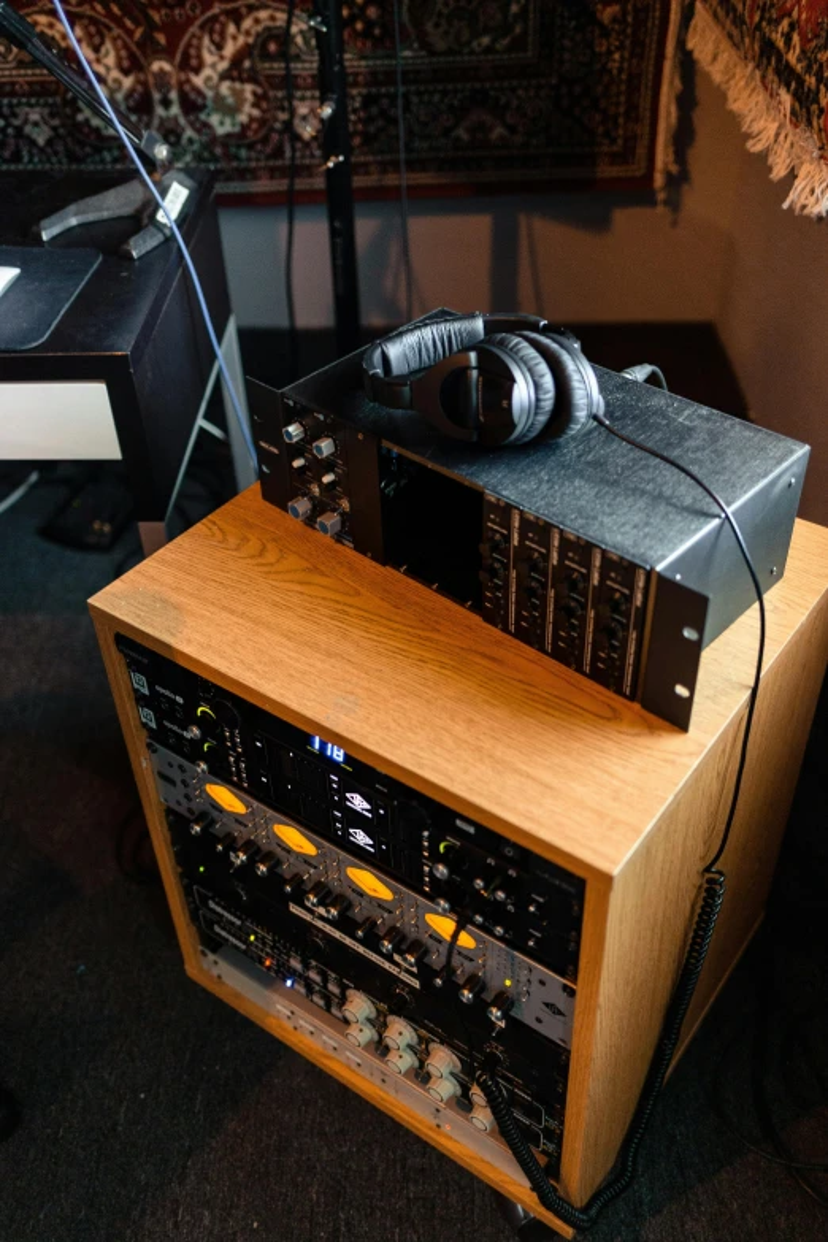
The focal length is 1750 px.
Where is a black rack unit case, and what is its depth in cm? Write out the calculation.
Position in the image: (549, 521)
Edges: (259, 449), (782, 573)
Apparent size = √((782 − 259)² + (573 − 449)²) = 537 px
True size ≈ 46.3 cm
Distance from the camera = focal length × true size ÷ apparent size = 1750 × 46.3 ÷ 537 = 150.9 cm
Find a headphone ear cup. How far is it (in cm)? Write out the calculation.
Position in the image: (535, 379)
Edges: (514, 333), (538, 432)
Apparent size = √((538 − 514)² + (432 − 333)²) = 102 px
True size ≈ 8.6 cm
Distance from the camera = focal length × true size ÷ apparent size = 1750 × 8.6 ÷ 102 = 147.5 cm
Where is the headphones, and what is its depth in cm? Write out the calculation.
Position in the image: (486, 378)
Edges: (362, 362), (600, 394)
Apparent size = √((600 − 362)² + (394 − 362)²) = 240 px
True size ≈ 20.5 cm
Distance from the camera = focal length × true size ÷ apparent size = 1750 × 20.5 ÷ 240 = 149.5 cm
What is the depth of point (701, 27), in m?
2.205
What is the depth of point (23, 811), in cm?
217.9
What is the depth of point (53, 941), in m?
2.017
